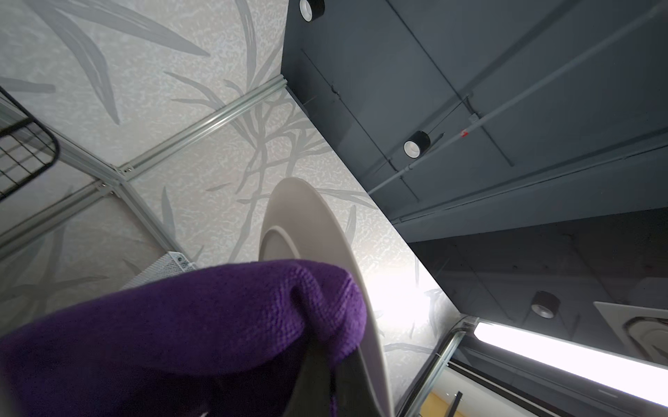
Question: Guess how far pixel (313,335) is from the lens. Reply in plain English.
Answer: Seen from the camera, pixel (313,335) lies at a depth of 75 millimetres.

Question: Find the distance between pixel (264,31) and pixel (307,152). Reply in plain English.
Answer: The 3D distance between pixel (264,31) and pixel (307,152) comes to 334 millimetres.

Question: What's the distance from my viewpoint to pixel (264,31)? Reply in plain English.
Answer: As far as I can tell, pixel (264,31) is 597 millimetres from the camera.

